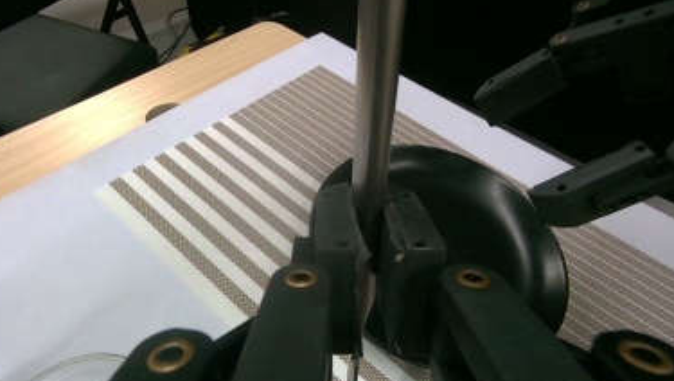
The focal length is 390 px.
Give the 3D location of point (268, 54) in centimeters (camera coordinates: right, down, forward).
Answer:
(-9.3, -18.5, 53.0)

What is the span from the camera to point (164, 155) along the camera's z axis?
365 millimetres

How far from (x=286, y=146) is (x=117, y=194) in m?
0.16

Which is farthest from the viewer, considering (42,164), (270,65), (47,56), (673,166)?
(47,56)

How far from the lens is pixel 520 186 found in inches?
16.15

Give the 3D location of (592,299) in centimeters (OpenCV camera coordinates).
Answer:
(21.7, 9.3, 33.5)

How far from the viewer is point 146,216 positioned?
1.052 feet

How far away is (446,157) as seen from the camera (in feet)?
1.25

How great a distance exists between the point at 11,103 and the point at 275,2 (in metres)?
1.12

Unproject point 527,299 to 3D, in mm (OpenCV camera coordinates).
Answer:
(149, 85, 309)

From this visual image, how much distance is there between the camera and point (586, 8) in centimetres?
19.5

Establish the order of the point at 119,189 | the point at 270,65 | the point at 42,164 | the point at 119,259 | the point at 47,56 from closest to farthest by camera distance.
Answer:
the point at 119,259
the point at 119,189
the point at 42,164
the point at 270,65
the point at 47,56

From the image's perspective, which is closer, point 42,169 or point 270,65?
point 42,169

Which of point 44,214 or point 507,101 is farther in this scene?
point 44,214

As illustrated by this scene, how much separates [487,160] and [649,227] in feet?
0.55

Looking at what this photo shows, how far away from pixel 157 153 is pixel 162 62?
1396mm

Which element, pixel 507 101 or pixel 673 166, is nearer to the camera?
pixel 673 166

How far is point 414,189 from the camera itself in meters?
0.37

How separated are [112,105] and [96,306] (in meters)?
0.25

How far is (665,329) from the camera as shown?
0.33 metres

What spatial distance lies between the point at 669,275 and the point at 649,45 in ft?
0.94

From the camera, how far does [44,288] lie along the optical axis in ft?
0.89

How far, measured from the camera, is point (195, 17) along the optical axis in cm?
138.2
